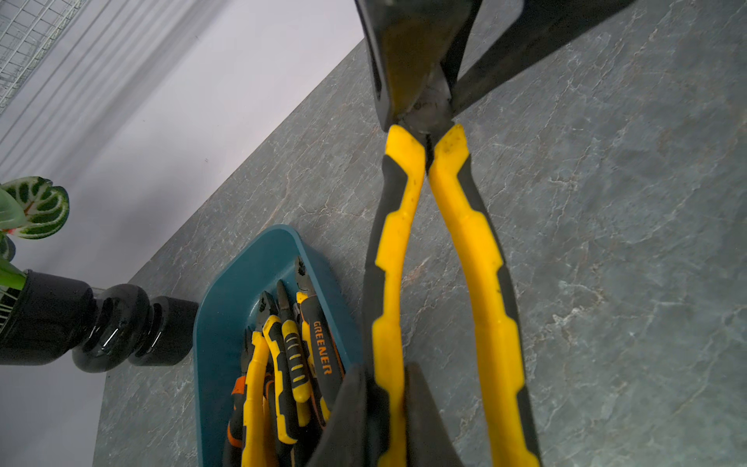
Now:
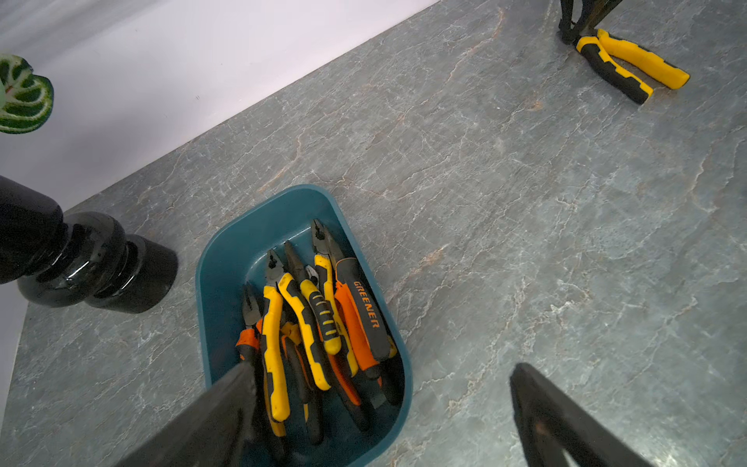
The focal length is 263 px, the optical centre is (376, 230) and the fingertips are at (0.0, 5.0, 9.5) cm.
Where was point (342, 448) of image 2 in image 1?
out of view
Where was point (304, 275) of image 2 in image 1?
[288, 315]
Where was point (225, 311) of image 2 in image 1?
[225, 360]
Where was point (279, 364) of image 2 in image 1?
[256, 415]
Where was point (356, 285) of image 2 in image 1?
[316, 326]
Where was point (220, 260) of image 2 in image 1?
[217, 311]
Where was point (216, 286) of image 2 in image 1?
[215, 337]
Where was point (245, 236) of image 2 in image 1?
[240, 282]
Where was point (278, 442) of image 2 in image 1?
out of view
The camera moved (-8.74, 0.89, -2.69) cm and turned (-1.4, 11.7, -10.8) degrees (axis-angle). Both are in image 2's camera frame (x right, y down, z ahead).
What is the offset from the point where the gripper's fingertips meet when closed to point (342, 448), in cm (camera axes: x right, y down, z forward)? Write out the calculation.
In image 1: out of view, so can't triangulate
Depth by eye: about 23.4 cm
Right of the camera: about -3.1 cm
Down from the camera: about 18.3 cm
Offset = (right, down, depth) - fingertips = (-3.1, 18.3, 23.4) - (0.0, 5.0, 9.5) = (-3.1, 13.3, 13.9) cm
Between the fingers? no
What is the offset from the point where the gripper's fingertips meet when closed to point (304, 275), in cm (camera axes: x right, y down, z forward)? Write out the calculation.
In image 1: (288, 315)
Lens distortion: small
Without the rotation = (288, 315) rotated by (1.4, -11.7, 10.8) degrees = (208, 291)
Disparity in x = 208 - 304 = -96 px
Pixels from centre = 208 - 376 = -168 px
Depth = (focal length * move right - pixels from centre * move ahead) / disparity = (263 * (-8.74) - (-168) * (-2.69)) / (-96) = (-2298.62 - 451.92) / (-96) = -2750.54 / (-96) = 28.7 cm
Right of the camera: about -7.9 cm
Down from the camera: about 4.6 cm
Offset = (right, down, depth) - fingertips = (-7.9, 4.6, 28.7) - (0.0, 5.0, 9.5) = (-7.9, -0.4, 19.2) cm
Between the fingers? no
